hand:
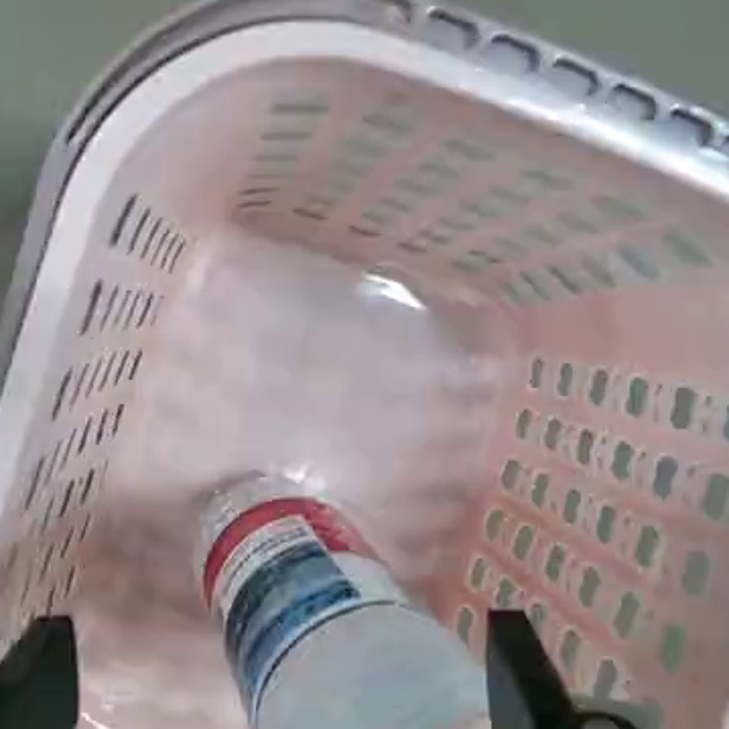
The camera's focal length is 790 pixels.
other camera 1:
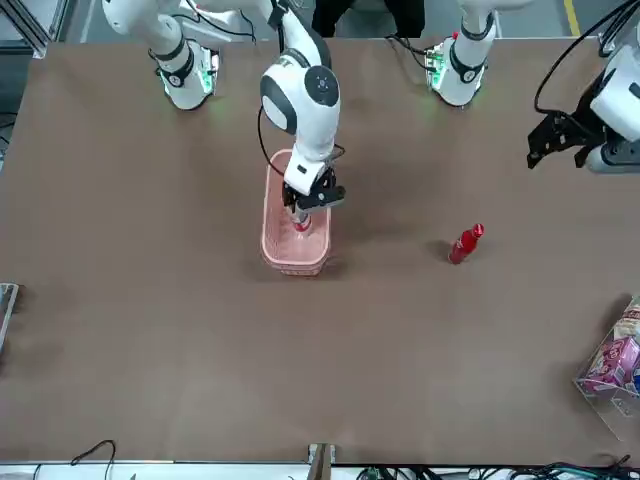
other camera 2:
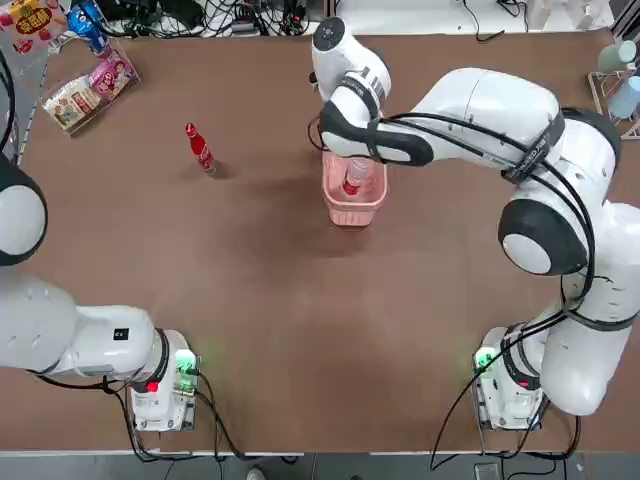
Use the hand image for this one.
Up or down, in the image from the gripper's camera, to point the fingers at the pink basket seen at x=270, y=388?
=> up
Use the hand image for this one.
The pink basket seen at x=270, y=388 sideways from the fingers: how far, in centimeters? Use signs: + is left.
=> 1.8
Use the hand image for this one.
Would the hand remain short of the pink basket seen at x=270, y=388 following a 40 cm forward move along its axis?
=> nope
